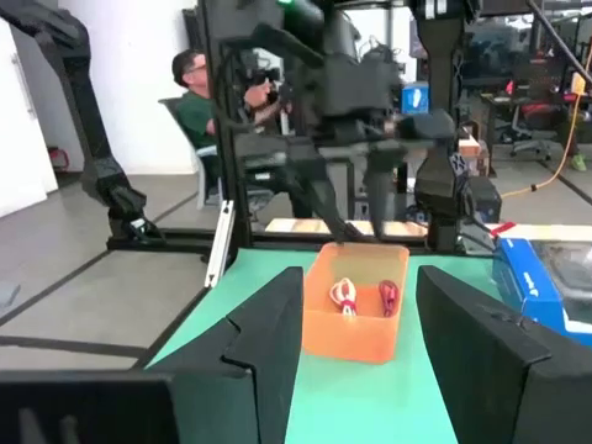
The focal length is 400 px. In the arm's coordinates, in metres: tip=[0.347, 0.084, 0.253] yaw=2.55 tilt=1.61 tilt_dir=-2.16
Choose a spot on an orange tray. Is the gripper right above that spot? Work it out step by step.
Orange tray: at (354, 338)
Spot straight below the gripper: below the picture
Error right in the picture ≈ 0.005 m
Error up in the picture ≈ 0.282 m
Picture right, in the arm's axes = (cos(yaw), sin(yaw)) = (cos(2.55), sin(2.55)) = (-0.830, 0.558)
Picture up, in the arm's axes = (-sin(yaw), cos(yaw)) = (-0.558, -0.830)
Move = error right × picture right + error up × picture up = 0.005 × (-0.830, 0.558) + 0.282 × (-0.558, -0.830) = (-0.162, -0.231) m
Goal = tip + move = (0.347, 0.084) + (-0.162, -0.231) = (0.185, -0.147) m
Length of the move = √((-0.162)² + (-0.231)²) = 0.282 m
Lined up (within 0.02 m)? 0.282 ≥ 0.02, so no
